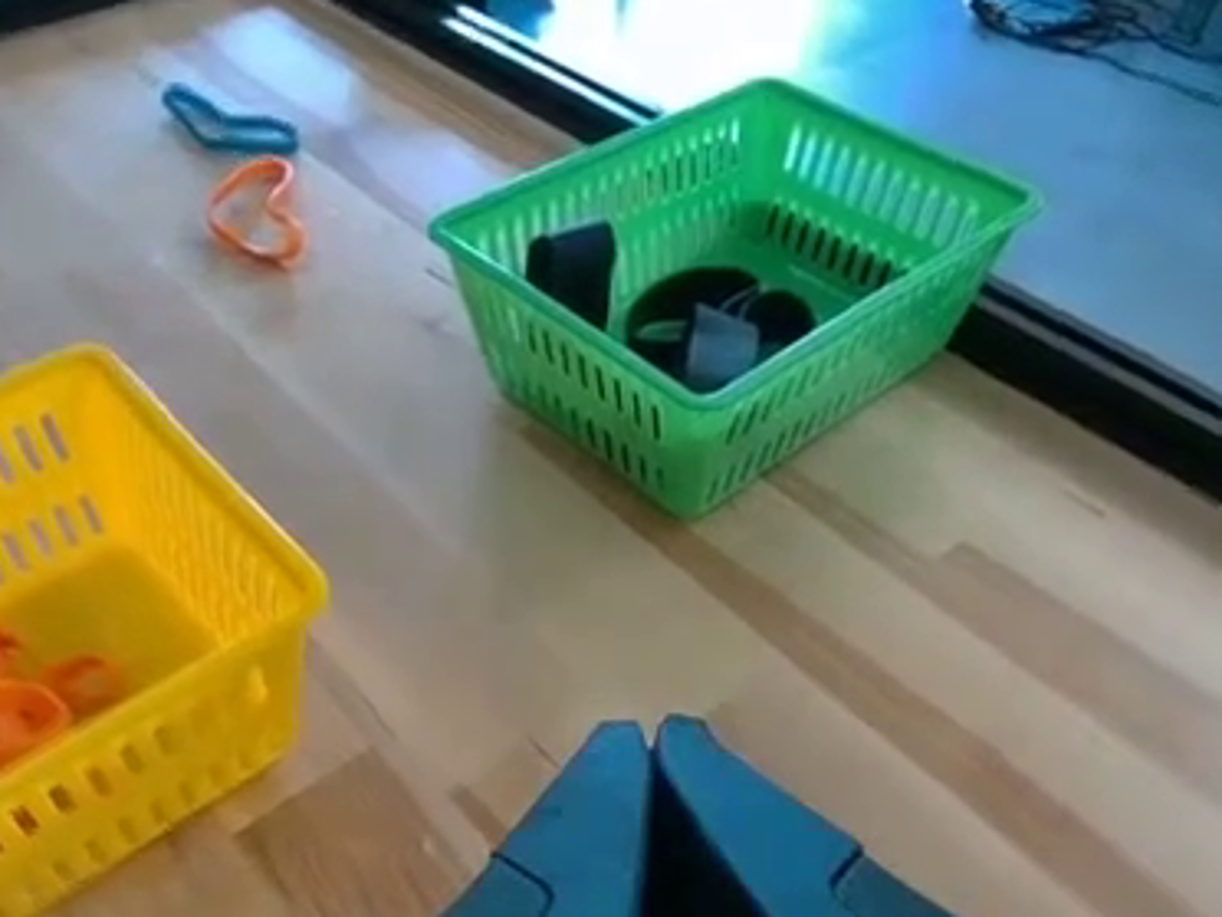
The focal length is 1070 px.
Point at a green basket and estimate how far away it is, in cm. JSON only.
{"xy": [767, 185], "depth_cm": 38.1}
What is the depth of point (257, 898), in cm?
22.8
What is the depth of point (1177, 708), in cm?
26.4
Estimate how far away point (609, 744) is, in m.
0.10
